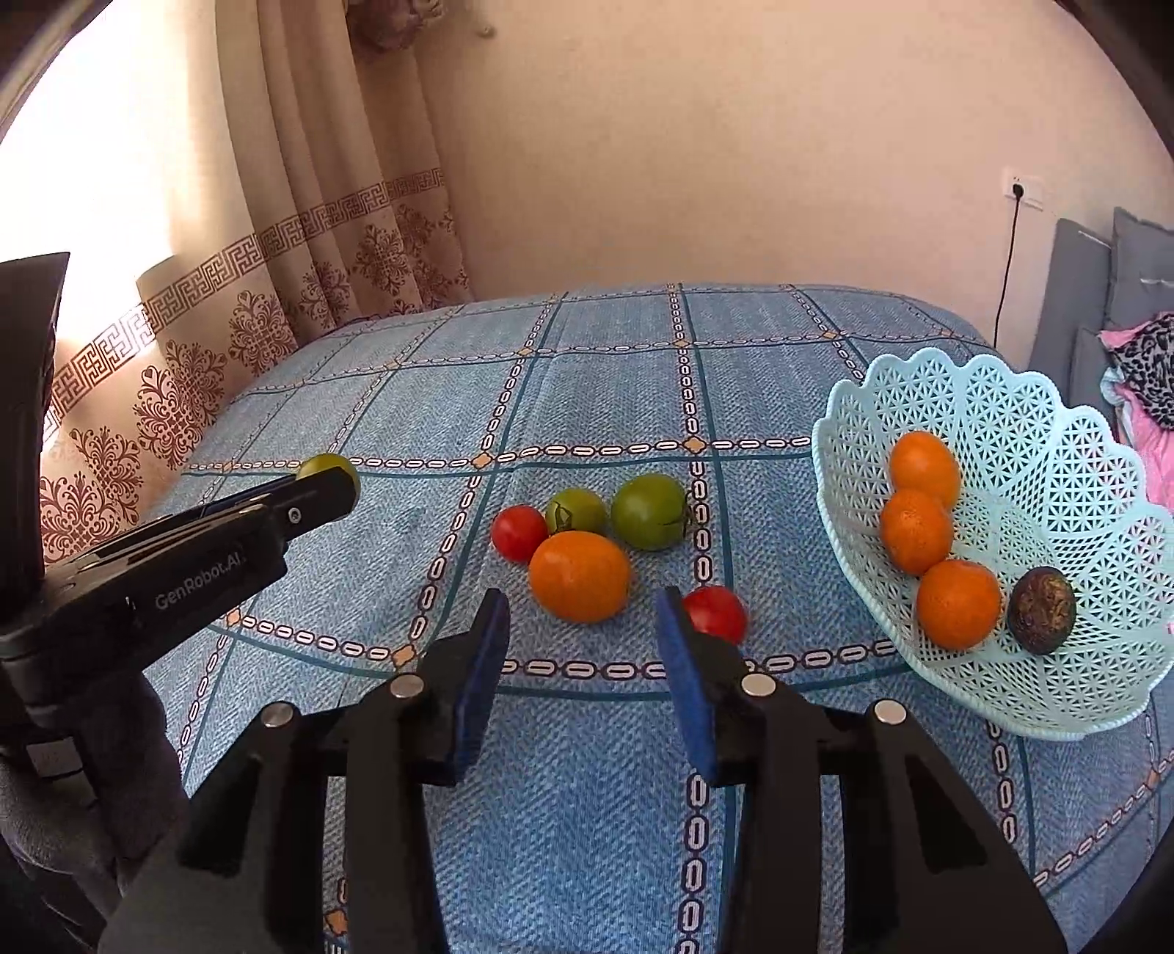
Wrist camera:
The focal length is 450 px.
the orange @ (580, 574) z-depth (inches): 7
